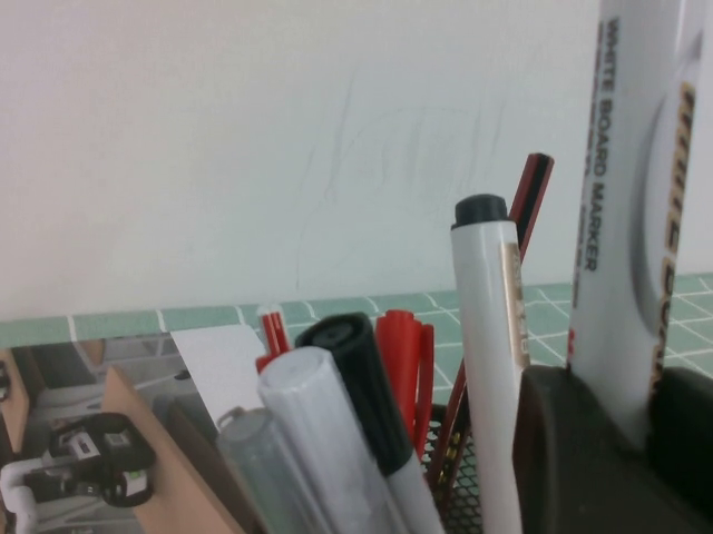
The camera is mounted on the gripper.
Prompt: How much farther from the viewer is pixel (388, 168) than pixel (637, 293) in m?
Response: about 0.334 meters

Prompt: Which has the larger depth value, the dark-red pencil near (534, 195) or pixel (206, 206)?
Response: pixel (206, 206)

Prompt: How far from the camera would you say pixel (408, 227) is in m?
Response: about 0.462 meters

